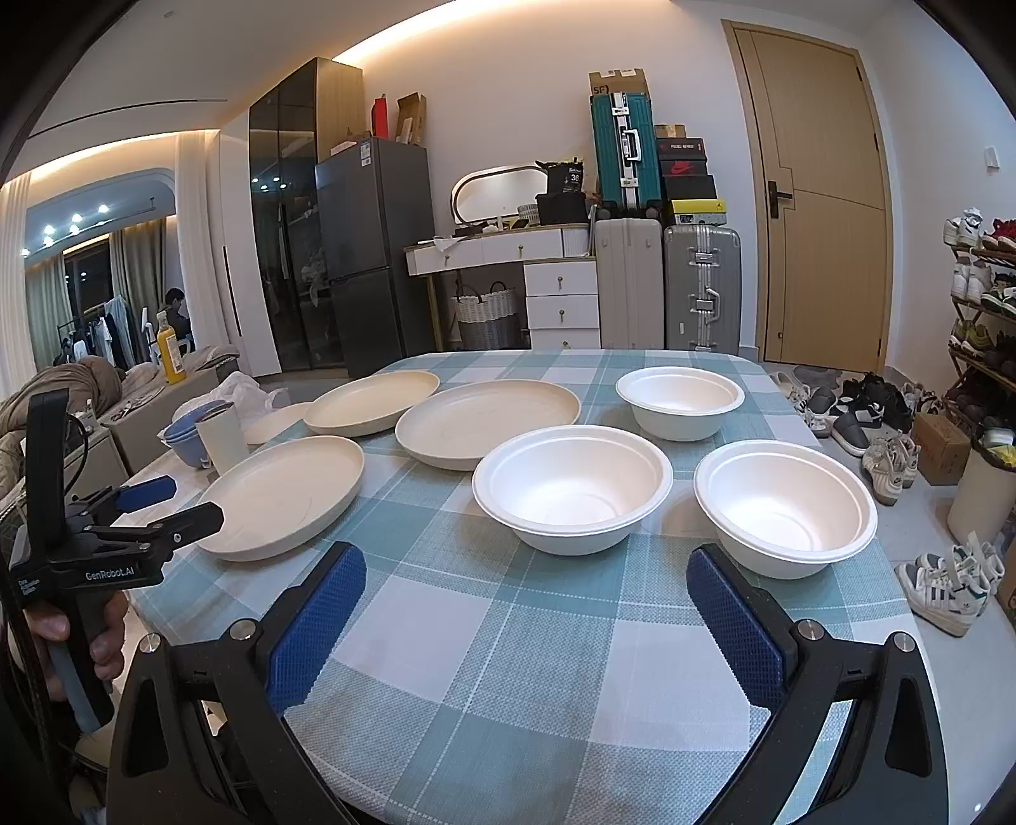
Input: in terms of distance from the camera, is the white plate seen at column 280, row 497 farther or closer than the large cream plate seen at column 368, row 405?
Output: closer
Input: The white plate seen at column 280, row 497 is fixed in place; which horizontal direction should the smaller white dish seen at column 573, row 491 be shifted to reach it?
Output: left
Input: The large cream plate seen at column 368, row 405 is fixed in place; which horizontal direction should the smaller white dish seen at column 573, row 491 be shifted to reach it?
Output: left
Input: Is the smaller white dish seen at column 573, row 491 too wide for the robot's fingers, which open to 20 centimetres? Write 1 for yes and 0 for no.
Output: 0
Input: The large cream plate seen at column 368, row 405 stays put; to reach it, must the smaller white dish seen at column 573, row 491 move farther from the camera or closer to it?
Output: farther
